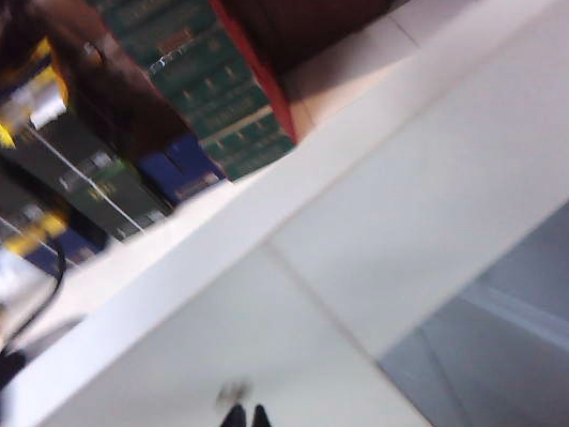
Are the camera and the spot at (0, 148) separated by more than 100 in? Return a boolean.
false
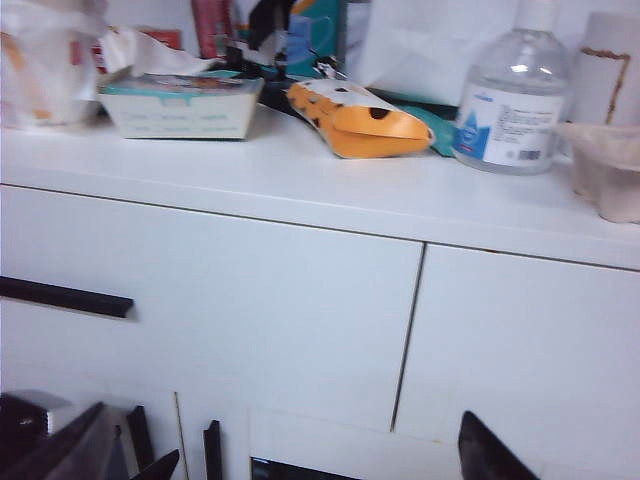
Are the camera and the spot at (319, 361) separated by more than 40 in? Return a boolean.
false
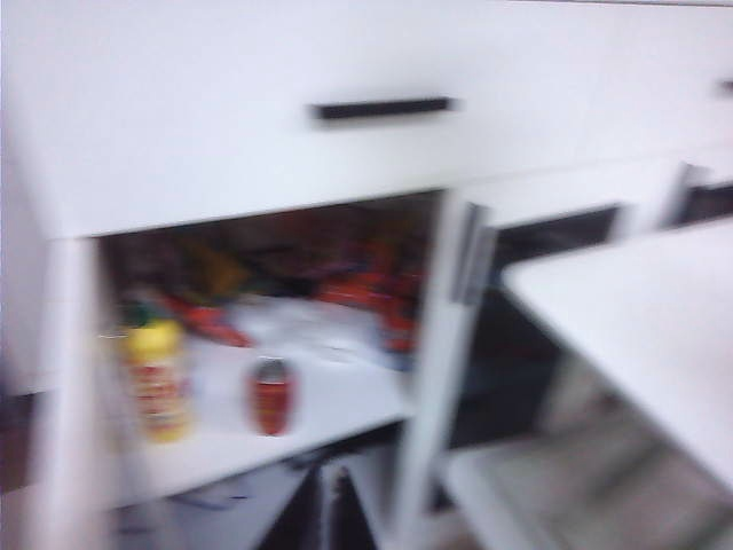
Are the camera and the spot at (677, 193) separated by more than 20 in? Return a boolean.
true
